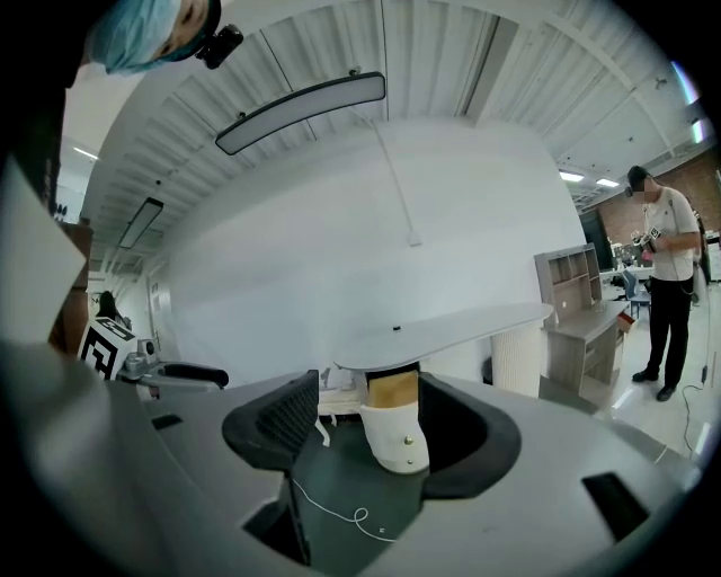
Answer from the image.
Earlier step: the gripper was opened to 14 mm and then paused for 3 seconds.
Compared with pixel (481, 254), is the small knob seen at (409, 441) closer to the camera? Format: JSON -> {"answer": true}
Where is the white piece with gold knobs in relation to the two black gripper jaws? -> Between them
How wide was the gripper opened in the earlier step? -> The gripper was opened to 14 mm.
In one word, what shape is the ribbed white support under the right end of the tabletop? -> Cylindrical
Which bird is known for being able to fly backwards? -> The hummingbird
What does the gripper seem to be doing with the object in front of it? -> Reaching for the knobbed white piece
